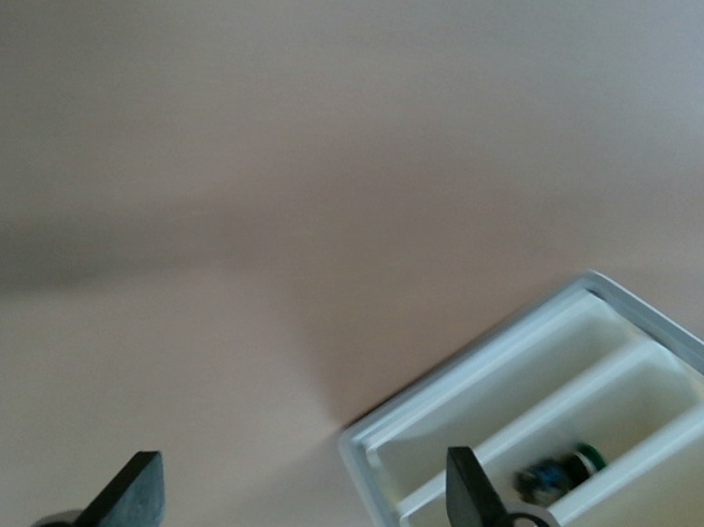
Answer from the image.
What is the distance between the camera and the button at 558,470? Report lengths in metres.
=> 0.436 meters
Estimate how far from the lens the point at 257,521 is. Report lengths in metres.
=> 0.479 meters
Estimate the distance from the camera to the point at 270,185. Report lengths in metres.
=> 0.285 meters
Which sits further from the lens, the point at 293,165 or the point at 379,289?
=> the point at 379,289
